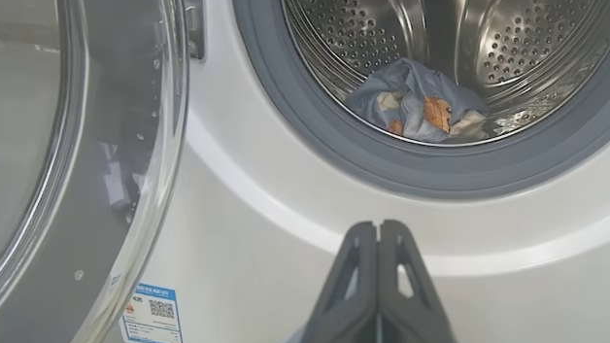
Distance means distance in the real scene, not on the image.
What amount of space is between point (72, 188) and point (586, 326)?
45.8cm

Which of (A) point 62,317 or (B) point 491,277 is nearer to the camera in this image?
(A) point 62,317

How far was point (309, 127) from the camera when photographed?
40.6 cm

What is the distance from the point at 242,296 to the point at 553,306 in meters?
0.308

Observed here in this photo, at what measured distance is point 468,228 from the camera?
0.426 meters

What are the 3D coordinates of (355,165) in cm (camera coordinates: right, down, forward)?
(4.3, -0.5, 41.6)

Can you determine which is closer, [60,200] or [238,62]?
[60,200]

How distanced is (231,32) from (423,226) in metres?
0.236

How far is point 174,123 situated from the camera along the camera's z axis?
24.1 centimetres

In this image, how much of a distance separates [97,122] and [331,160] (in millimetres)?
196

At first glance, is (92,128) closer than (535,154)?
Yes

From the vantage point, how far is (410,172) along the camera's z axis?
408 mm

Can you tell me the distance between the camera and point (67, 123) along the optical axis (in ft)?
0.922

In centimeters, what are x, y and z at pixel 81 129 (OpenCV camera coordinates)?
(-11.9, -2.3, 27.8)

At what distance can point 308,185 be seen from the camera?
0.435 metres

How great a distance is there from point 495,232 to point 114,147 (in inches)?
12.66

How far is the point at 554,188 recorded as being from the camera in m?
0.385

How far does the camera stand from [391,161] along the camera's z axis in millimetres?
410

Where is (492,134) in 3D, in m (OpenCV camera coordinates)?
(0.184, -0.036, 0.450)

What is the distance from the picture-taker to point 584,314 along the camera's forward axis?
1.422ft

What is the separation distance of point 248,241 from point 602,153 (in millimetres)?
322
